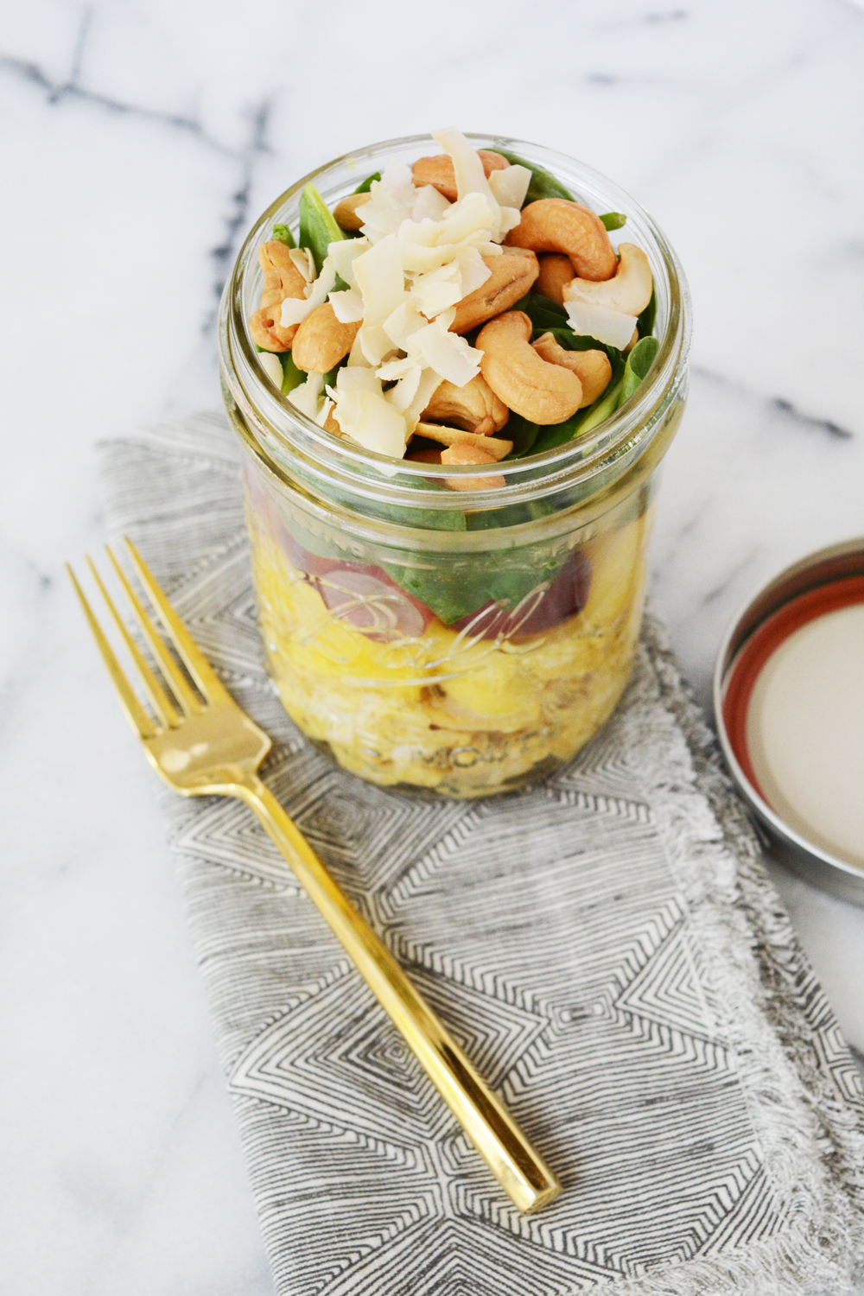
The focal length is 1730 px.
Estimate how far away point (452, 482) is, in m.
0.325
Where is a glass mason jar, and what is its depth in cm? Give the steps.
Position in the image: (447, 565)
Edge pixels: (441, 788), (473, 135)
Apparent size = sqrt((473 - 441)^2 + (788 - 135)^2) = 654 px
Actual size: about 13.4 cm
Depth = focal length * actual size / apparent size = 1730 * 13.4 / 654 = 35.4 cm
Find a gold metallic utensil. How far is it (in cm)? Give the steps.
Position in the image: (230, 767)
Edge pixels: (90, 565), (545, 1203)
Apparent size = sqrt((545 - 90)^2 + (1203 - 565)^2) = 784 px
Actual size: about 18.3 cm
Depth = focal length * actual size / apparent size = 1730 * 18.3 / 784 = 40.4 cm
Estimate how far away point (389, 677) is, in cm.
36.7
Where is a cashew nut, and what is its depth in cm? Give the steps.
Position in the image: (566, 236)
Edge pixels: (522, 212), (615, 262)
Apparent size = sqrt((615 - 522)^2 + (262 - 212)^2) = 106 px
Actual size: about 2.1 cm
Depth = focal length * actual size / apparent size = 1730 * 2.1 / 106 = 34.3 cm
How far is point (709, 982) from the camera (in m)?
0.390
